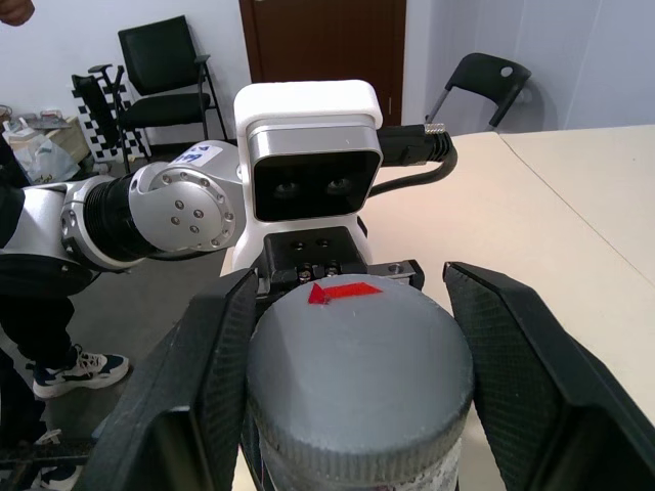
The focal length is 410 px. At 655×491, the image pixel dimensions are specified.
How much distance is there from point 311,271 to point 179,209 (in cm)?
12.0

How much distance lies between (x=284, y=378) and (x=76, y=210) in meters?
0.233

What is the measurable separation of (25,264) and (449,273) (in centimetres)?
25.9

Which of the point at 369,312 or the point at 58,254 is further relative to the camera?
the point at 58,254

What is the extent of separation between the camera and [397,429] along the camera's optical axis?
66mm

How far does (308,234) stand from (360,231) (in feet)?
0.081

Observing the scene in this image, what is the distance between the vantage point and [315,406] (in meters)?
0.069

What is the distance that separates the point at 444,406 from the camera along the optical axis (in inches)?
2.72

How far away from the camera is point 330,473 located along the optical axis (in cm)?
6.5

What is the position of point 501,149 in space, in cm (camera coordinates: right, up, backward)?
(26.8, 14.0, -59.9)

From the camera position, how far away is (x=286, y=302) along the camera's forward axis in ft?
0.290

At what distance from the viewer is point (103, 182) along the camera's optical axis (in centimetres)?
26.3

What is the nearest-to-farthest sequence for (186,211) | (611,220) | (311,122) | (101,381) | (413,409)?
(413,409)
(311,122)
(186,211)
(611,220)
(101,381)

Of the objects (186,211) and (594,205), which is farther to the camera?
(594,205)

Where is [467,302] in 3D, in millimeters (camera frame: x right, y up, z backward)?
(33, -14, -92)

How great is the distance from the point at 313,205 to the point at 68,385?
1.349 meters

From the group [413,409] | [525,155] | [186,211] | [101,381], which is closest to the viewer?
[413,409]

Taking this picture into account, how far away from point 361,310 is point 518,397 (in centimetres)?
3.3

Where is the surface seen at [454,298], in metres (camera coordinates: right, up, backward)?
(0.033, -0.014, -0.100)

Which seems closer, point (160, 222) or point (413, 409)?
point (413, 409)

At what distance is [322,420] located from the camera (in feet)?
0.221

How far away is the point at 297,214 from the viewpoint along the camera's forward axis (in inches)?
5.87

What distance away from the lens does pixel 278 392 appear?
0.240 ft
